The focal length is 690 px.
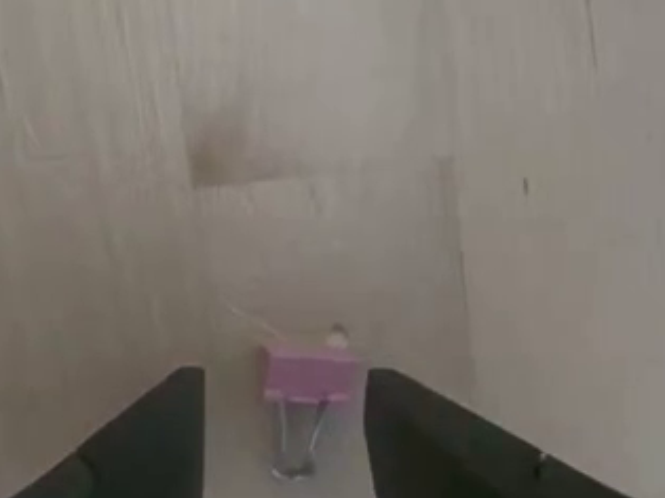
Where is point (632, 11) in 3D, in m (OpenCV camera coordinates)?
(0.056, -0.045, 0.144)

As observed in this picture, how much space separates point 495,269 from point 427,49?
0.141ft

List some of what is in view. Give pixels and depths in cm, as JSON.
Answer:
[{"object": "small pink binder clip", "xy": [309, 378], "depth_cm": 12.3}]

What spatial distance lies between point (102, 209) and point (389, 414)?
60 mm

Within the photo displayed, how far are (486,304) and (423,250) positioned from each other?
17 millimetres

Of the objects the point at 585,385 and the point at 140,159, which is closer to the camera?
the point at 140,159

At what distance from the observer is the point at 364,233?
130mm

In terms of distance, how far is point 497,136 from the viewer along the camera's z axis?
0.14 m

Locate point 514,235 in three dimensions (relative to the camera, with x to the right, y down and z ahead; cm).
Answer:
(3.4, -0.2, 13.7)

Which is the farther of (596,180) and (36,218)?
(596,180)

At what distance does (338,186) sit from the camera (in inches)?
5.05

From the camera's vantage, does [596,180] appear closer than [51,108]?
No

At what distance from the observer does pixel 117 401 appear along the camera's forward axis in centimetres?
11.9

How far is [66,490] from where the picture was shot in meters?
0.06

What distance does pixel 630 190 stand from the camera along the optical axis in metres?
0.14

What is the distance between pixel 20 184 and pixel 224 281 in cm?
4.0

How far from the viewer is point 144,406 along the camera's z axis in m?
0.08

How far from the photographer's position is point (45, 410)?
0.12 meters
